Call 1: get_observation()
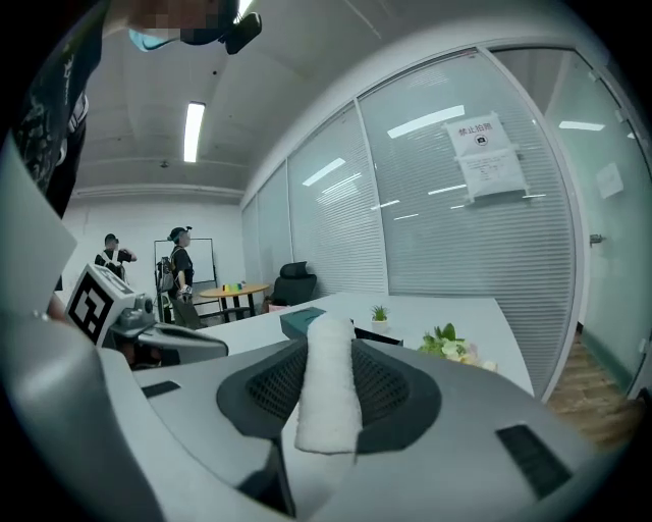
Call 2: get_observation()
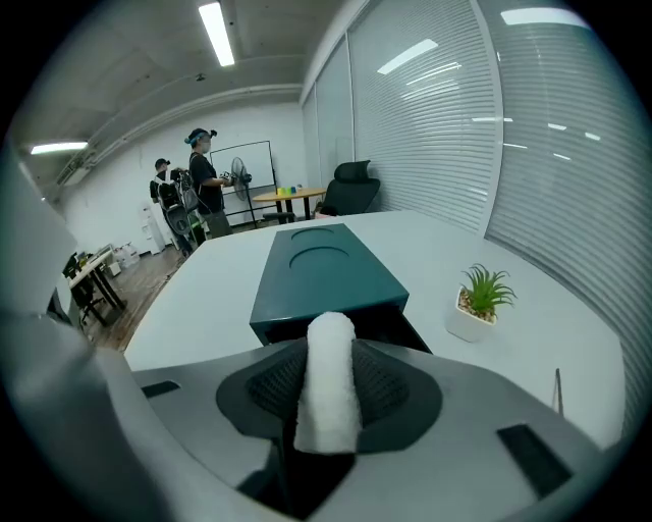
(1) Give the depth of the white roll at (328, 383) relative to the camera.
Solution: Close to 0.090 meters.
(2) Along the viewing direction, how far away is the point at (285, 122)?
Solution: Approximately 2.542 meters.
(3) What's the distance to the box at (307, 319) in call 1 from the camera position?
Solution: About 0.504 meters.
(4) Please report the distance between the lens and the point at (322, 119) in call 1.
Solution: 1.244 meters, roughly.
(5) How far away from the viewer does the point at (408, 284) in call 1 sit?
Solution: It's about 0.887 meters away.
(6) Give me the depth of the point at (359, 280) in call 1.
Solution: 1.151 meters.
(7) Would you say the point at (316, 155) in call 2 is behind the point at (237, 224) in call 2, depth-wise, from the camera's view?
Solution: no
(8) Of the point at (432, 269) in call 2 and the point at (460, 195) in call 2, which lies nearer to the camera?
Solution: Should be the point at (432, 269) in call 2.
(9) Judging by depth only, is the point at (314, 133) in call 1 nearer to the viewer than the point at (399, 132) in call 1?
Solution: no
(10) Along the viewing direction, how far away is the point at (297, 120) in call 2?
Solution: Maybe 2.577 meters.
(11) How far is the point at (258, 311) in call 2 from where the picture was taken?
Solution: The depth is 0.129 meters.
